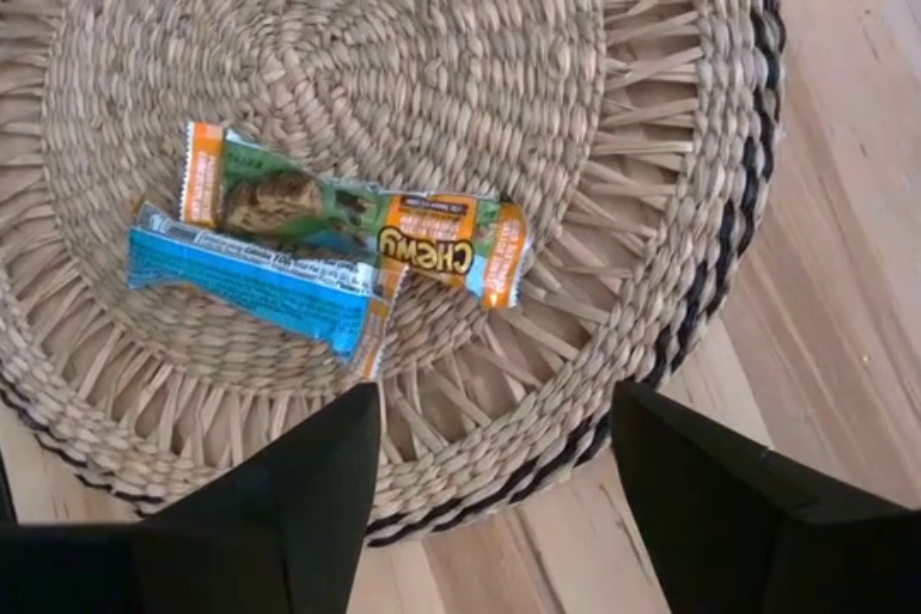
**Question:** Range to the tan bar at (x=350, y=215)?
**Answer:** ~19 cm

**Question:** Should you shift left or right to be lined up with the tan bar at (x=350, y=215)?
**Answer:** left

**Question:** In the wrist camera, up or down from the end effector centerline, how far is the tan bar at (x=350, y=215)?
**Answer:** up: 2 cm

